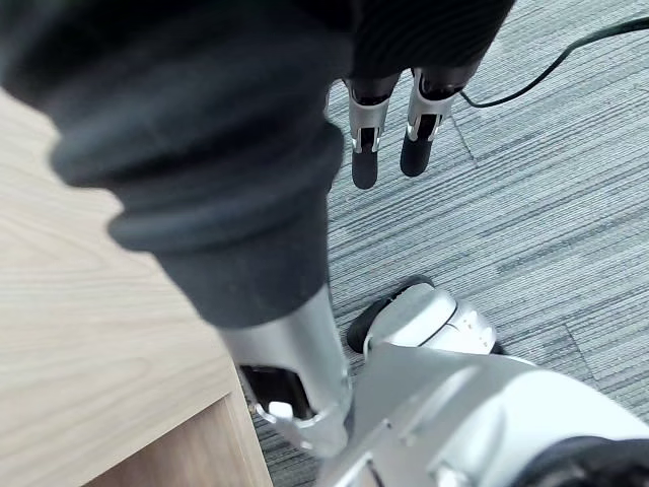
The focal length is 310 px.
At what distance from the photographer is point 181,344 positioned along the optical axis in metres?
0.461

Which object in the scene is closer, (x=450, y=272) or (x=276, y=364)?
(x=276, y=364)

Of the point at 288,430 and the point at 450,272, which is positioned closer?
the point at 288,430

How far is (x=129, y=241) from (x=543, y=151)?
26.95 inches

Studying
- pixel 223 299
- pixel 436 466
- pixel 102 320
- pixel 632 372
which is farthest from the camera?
pixel 632 372

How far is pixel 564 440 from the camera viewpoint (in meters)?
0.109

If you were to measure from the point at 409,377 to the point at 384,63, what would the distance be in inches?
6.72

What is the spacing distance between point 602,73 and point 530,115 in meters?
0.147

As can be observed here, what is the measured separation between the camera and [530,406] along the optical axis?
12.0 cm

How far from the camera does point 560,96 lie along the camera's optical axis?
545mm

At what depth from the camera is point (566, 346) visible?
51.3cm

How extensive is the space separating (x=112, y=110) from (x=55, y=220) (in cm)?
38.4

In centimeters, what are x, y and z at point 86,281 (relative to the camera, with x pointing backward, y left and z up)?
(-34.2, 25.9, -2.9)

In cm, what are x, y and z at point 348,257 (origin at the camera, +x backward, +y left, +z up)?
(-58.4, -6.1, -0.2)

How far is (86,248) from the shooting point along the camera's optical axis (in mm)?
358

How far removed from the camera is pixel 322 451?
0.088 metres

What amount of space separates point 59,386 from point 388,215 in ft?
1.710

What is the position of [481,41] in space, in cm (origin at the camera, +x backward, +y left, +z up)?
(-7.7, -4.2, 5.5)

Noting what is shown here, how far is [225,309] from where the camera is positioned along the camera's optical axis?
62mm

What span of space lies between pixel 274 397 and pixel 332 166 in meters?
0.055

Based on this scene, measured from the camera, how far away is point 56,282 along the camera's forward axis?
1.005 ft

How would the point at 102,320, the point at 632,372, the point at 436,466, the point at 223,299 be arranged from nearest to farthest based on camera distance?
the point at 223,299 → the point at 436,466 → the point at 102,320 → the point at 632,372
